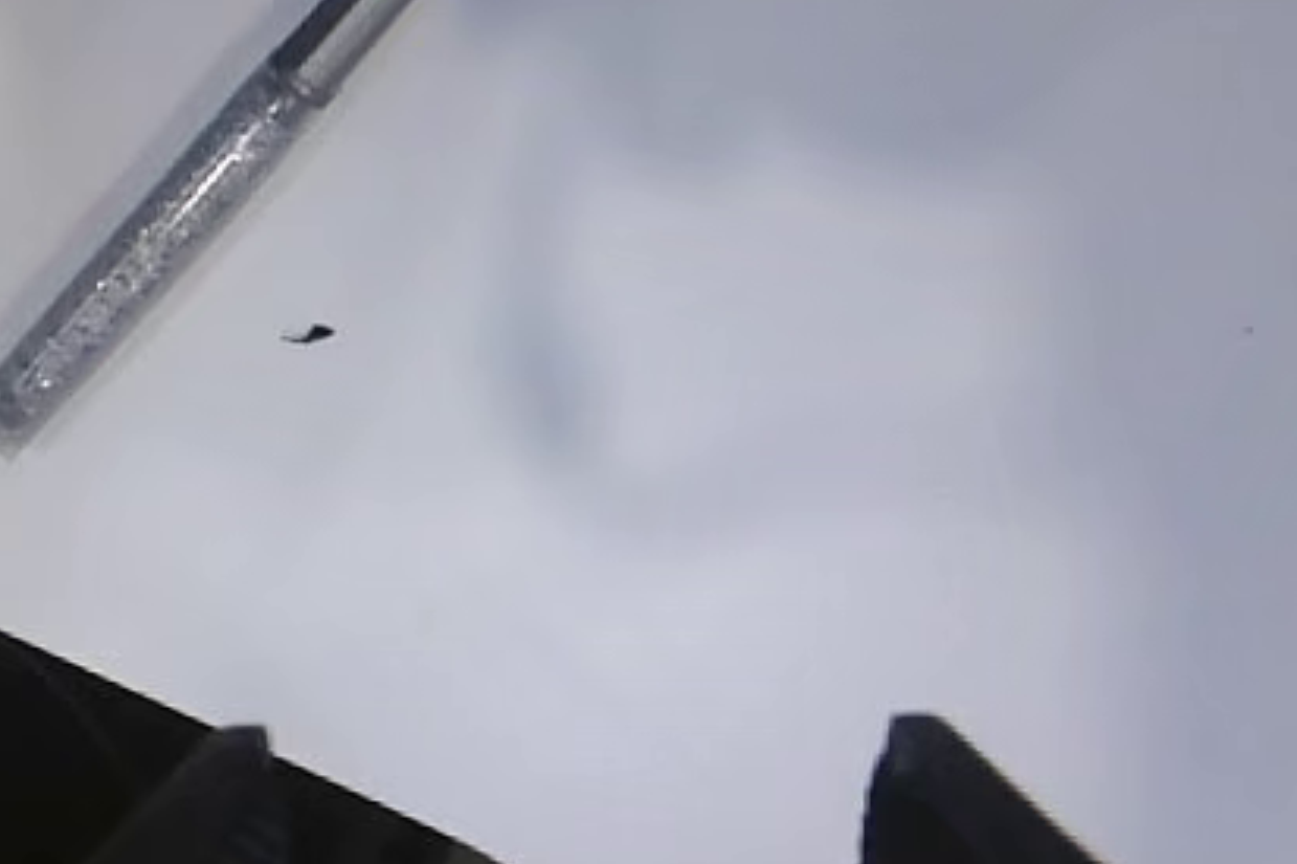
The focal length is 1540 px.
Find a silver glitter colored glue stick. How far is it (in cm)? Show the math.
Location: (237, 152)
Edges: (169, 170), (228, 222)
Apparent span = √((228 - 169)² + (222 - 170)²) = 79 px
True span ≈ 1.5 cm
Depth = focal length · true span / apparent span = 1540 · 1.5 / 79 = 29.2 cm
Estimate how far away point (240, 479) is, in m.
0.318
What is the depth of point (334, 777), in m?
0.328
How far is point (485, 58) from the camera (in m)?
0.296
